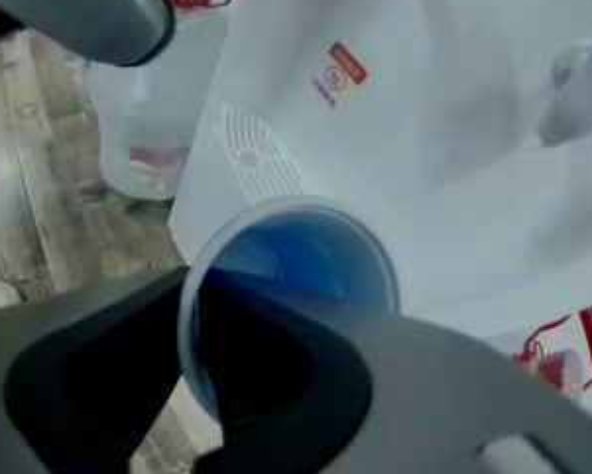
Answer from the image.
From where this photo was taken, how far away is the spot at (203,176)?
36.3 cm
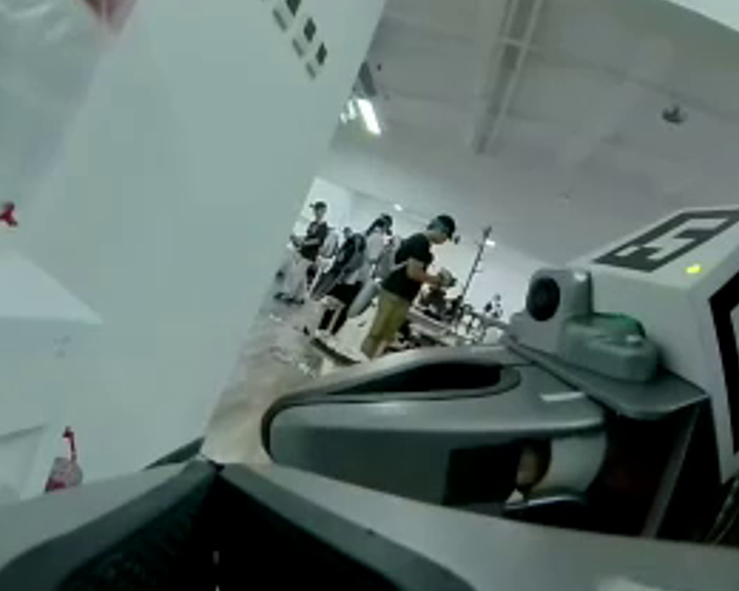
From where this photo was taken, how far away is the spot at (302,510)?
8.5 cm
